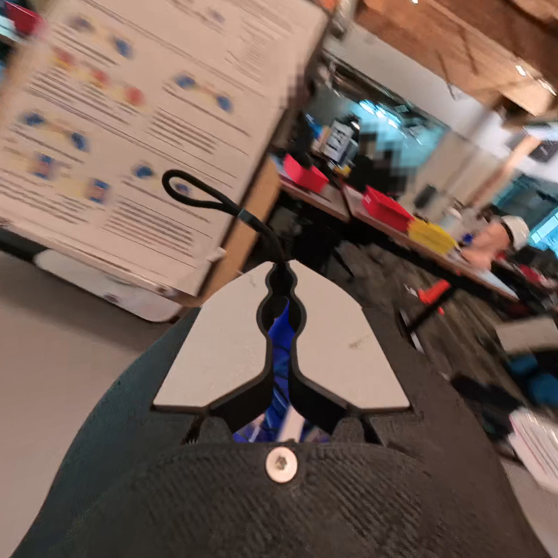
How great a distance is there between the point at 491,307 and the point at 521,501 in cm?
507.5

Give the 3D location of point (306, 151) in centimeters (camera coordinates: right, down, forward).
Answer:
(18.5, -85.5, 177.2)

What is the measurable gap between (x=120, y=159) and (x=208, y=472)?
38.4 centimetres

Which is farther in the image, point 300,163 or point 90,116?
point 300,163

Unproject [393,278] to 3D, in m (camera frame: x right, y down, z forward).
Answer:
(1.452, -0.007, 3.333)

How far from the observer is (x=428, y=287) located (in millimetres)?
3700

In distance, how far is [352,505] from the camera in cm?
4.5

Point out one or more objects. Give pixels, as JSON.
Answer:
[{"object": "thin black cord", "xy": [201, 195]}]

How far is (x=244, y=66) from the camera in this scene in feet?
1.142

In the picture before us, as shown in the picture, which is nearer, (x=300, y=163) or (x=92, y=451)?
(x=92, y=451)

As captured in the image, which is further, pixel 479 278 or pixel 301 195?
pixel 479 278

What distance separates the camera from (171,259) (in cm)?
34.5

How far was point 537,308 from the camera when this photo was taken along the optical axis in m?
2.994

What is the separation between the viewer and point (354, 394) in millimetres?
66

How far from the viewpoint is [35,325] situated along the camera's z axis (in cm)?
33.9

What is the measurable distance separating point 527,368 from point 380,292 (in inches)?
59.83

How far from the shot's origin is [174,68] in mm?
334

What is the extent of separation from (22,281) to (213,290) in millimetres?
275
